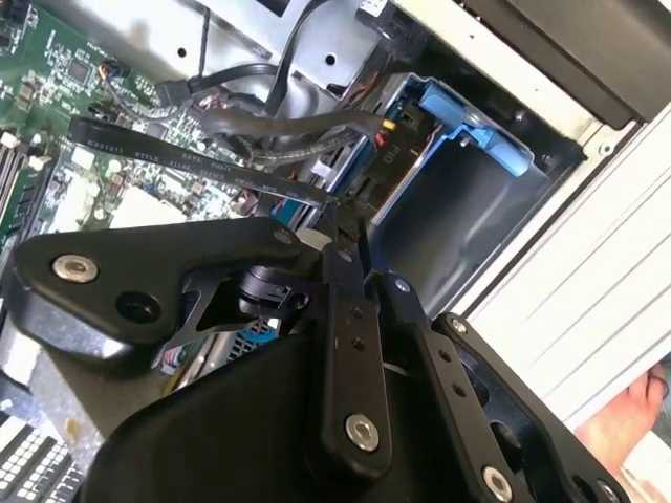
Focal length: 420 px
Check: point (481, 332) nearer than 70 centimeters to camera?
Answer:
Yep
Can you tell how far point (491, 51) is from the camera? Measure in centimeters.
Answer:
Close to 13.1 centimeters.
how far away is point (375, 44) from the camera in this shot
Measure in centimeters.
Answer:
I'd say 19.3 centimeters.
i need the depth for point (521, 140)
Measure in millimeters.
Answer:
Point (521, 140) sits about 156 millimeters away.
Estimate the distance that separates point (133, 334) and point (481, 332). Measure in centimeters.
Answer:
Around 35.0 centimeters, point to point.
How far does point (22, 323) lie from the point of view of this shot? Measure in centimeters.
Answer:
Around 6.5 centimeters.
